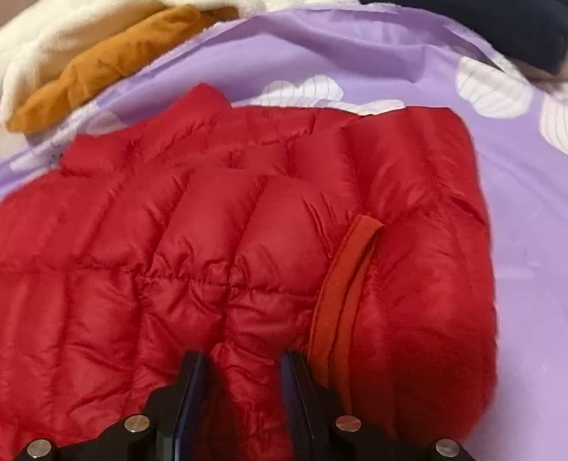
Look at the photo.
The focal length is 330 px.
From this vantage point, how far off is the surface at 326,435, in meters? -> 0.069 m
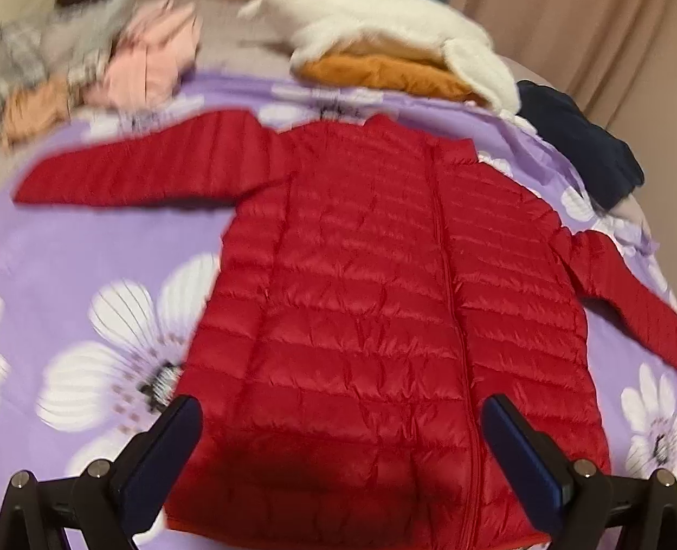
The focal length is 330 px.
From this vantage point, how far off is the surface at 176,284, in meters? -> 0.255 m
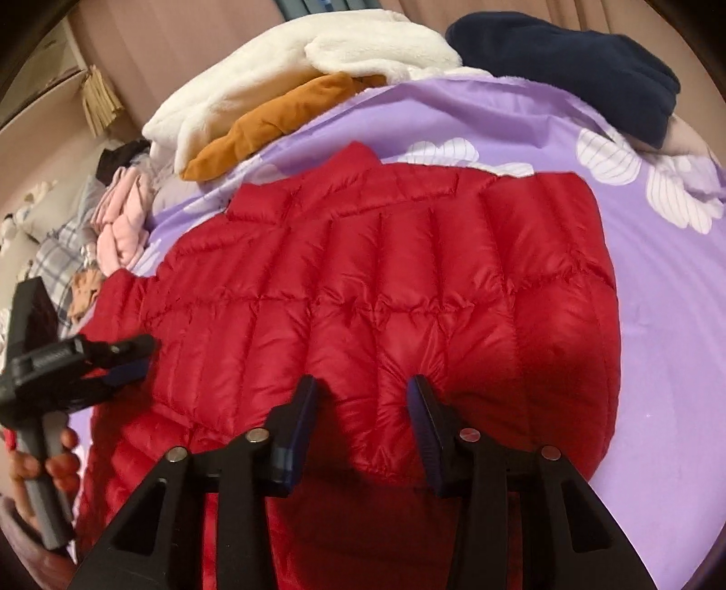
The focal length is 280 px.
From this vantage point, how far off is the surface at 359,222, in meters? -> 0.171 m
